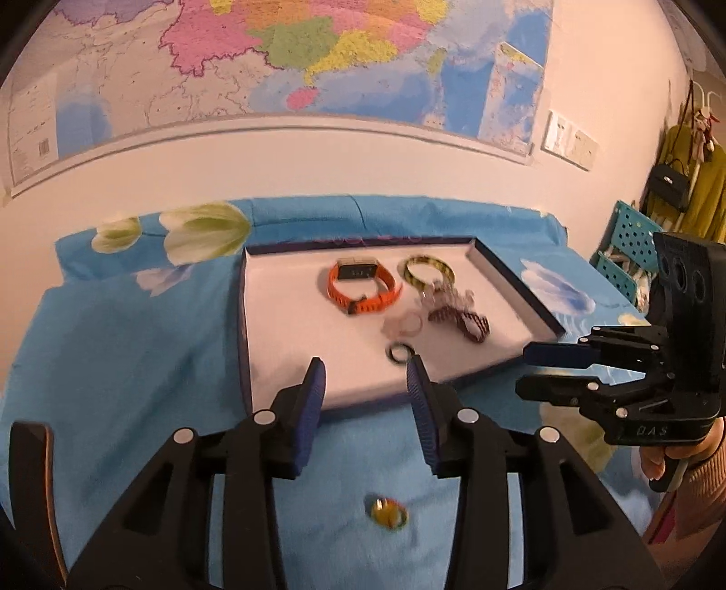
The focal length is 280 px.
Estimate, in the real 3D scene, the distance from the spot at pixel (492, 348) to the spot at pixel (561, 345). Use cm. Number only.
9.2
Tell which is farther away: the spot at pixel (435, 280) or the spot at pixel (561, 345).
spot at pixel (435, 280)
Depth to the spot at pixel (201, 199), please. Use cm. Number only.
30.2
